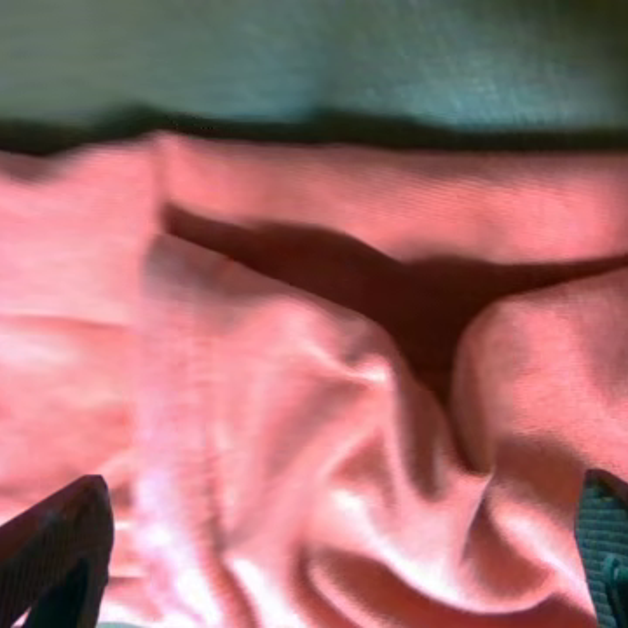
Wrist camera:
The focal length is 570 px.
[request] In camera terms, does the TCP go up or down to point at the red cloth at x=339, y=341?
A) down
B) up
[reply] B) up
[request] How far does the TCP still need to travel forward to reach the level of the red cloth at x=339, y=341?
A) 3.3 cm
B) 5.7 cm
[reply] A) 3.3 cm
